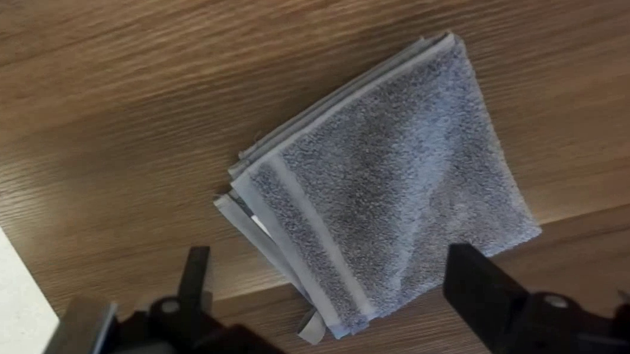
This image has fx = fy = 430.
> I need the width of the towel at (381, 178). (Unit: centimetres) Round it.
roughly 19 cm
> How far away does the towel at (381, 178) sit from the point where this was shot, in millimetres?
roughly 319 mm
